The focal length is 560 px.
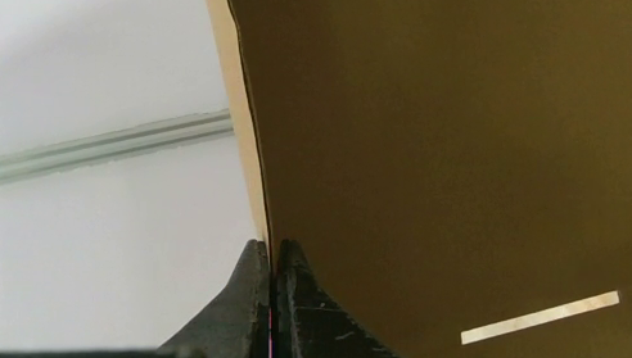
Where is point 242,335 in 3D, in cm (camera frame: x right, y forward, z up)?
(-1.1, 8.1, -2.3)

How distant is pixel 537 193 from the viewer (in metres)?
0.217

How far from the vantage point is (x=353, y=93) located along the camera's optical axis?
0.639 ft

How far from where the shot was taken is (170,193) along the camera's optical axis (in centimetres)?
77.2

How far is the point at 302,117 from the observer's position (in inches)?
7.50

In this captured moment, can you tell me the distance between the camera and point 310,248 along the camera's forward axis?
19.3 centimetres

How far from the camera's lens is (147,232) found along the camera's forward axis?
0.734 m

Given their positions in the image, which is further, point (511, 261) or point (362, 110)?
point (511, 261)

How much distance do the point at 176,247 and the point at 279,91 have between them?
57.8 cm

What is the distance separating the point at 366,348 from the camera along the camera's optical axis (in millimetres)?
78

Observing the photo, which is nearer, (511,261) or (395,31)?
(395,31)

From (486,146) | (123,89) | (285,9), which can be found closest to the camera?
(285,9)

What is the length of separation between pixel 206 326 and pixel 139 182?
732mm

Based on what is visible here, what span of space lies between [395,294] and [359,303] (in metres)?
0.014

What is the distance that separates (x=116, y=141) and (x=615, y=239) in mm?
712

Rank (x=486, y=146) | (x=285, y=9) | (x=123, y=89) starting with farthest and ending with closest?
(x=123, y=89) → (x=486, y=146) → (x=285, y=9)

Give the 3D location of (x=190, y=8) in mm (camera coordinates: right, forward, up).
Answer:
(-158, 689, 215)

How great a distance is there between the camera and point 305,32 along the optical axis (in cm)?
18.9

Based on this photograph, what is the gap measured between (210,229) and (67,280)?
19.3 cm

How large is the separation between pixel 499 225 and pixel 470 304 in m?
0.032

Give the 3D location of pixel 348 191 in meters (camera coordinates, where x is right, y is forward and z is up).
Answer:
(0.011, 0.196, -0.004)

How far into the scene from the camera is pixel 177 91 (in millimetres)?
792
